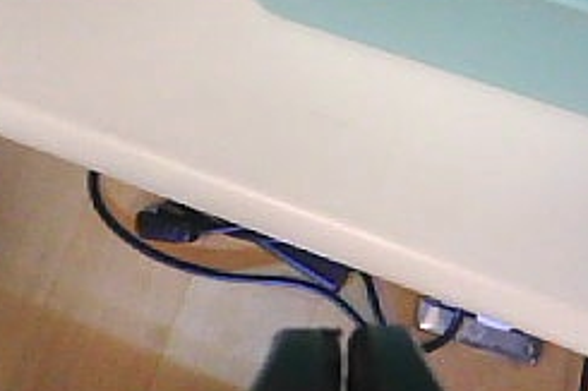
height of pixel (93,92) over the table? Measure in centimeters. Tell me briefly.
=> Relative to the table, the height of pixel (93,92) is 0.0 centimetres.
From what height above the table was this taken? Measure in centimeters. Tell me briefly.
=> The lens's height over the table is 35.2 centimetres.
